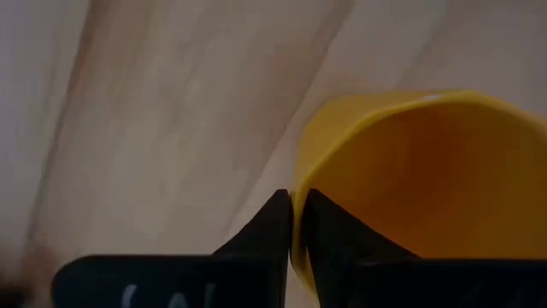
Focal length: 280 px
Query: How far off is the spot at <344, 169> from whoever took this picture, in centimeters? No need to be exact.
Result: about 17 cm
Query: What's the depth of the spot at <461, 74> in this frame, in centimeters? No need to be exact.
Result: about 16 cm
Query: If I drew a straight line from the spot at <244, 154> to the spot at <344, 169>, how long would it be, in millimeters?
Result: about 65 mm
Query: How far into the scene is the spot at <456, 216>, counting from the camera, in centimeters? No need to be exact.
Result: about 12 cm
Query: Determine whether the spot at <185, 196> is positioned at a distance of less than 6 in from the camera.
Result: no
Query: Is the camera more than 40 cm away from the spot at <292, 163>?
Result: no
